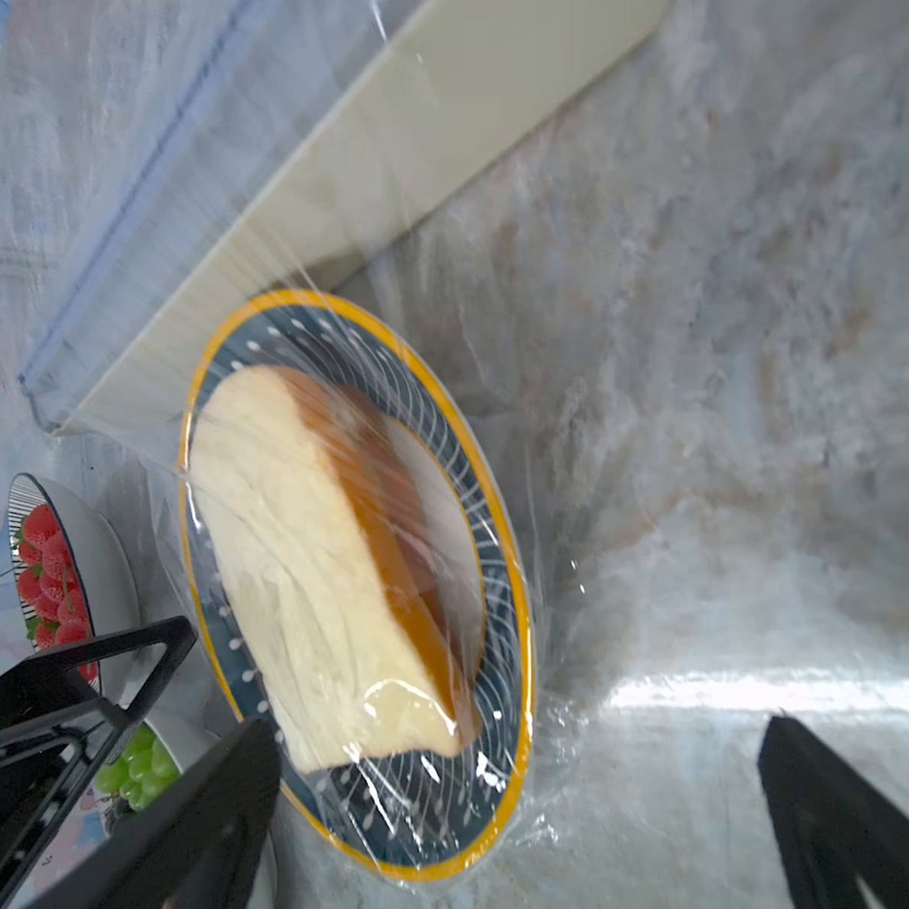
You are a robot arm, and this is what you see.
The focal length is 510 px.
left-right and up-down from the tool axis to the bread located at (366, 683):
Left by 0.059 metres, then down by 0.060 metres
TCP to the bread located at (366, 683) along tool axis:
0.064 metres
